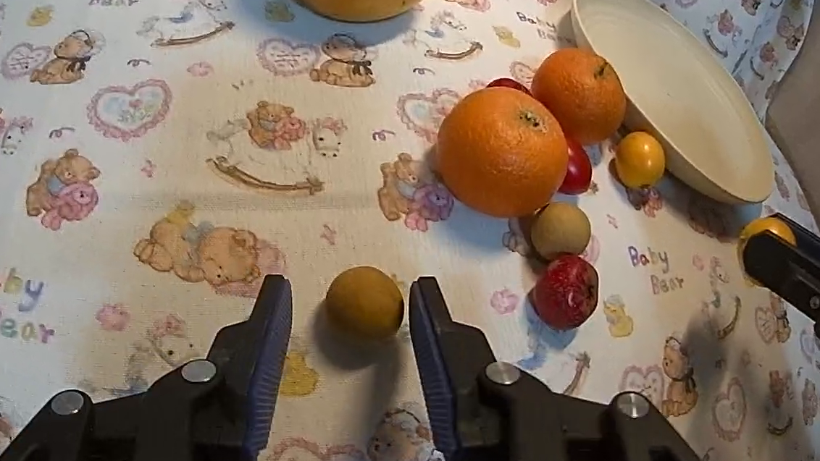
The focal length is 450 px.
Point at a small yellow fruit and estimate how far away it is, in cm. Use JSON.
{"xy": [363, 299], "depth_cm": 12.1}
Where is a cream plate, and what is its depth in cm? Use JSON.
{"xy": [681, 96], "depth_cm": 25.5}
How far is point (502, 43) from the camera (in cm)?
23.9
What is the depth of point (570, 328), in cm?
13.6
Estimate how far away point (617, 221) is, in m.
0.182
